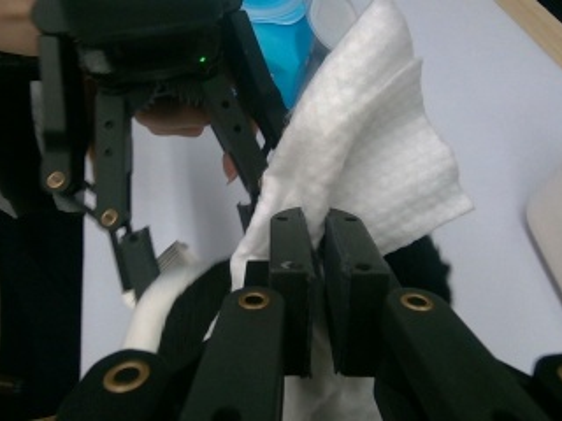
Depth ordering question: the spot at pixel <271, 134> in front of the wipe at <367, 149> relative to the camera?
=> nope
Identify the one closer to the camera: the spot at pixel <14, 190> or the spot at pixel <222, 141>. Tell me briefly.
=> I'd say the spot at pixel <222, 141>.
Check whether the distance from the camera to the spot at pixel <515, 246> exceeds 0.7 m.
=> nope
What's the distance between the wipe at <367, 149> and the spot at pixel <494, 293>? Roughly is fine. Tell me briefly.
=> About 0.21 m, straight-line.
Guess how far the spot at pixel <302, 35> is from the lens. Roughly is fine. Tell me briefly.
=> The camera is 0.34 m from the spot at pixel <302, 35>.
